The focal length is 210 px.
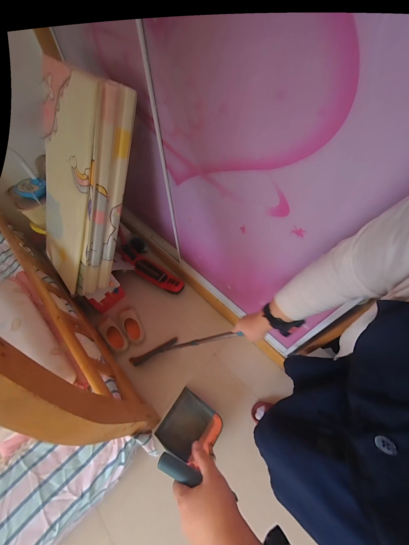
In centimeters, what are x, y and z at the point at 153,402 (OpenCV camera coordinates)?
(-26.5, 68.1, 107.2)

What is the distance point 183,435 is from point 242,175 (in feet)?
3.662

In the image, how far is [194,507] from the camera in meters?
0.291

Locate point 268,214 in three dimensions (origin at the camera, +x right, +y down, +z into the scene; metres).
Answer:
(0.194, -0.176, 0.624)

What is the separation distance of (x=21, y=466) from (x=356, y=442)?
3.389 ft

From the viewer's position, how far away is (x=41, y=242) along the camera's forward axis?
143.7 centimetres

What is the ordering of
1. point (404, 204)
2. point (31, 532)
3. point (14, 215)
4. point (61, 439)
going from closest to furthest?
point (404, 204), point (61, 439), point (31, 532), point (14, 215)

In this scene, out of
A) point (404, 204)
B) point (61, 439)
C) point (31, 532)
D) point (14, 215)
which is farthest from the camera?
point (14, 215)

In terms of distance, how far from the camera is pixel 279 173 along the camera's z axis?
486 mm

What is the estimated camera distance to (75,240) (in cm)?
95.7

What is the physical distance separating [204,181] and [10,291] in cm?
83.3

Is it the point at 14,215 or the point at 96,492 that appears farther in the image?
the point at 14,215

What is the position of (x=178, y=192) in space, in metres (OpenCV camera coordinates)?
(-0.120, -0.369, 0.949)

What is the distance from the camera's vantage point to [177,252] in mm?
1406

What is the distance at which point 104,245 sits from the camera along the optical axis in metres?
0.979

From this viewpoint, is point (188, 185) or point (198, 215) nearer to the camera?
point (188, 185)

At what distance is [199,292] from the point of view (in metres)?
1.399

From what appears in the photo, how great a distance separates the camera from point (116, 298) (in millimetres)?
1303

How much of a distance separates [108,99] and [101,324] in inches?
43.37

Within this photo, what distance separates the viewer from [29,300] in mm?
806

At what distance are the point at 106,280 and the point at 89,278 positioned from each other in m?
0.112

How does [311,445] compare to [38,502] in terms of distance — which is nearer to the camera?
[311,445]

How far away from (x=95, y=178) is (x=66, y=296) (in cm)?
65.4
